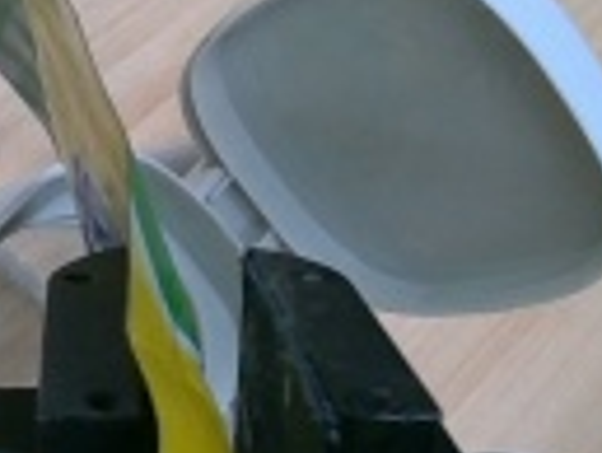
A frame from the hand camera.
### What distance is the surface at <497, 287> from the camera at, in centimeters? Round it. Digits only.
20

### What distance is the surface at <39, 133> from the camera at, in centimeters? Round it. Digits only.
30

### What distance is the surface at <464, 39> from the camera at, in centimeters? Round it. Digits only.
17

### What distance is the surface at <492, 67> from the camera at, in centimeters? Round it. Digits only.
17

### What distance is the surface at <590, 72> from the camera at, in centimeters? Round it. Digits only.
17

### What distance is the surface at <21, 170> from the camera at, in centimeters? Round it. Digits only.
30

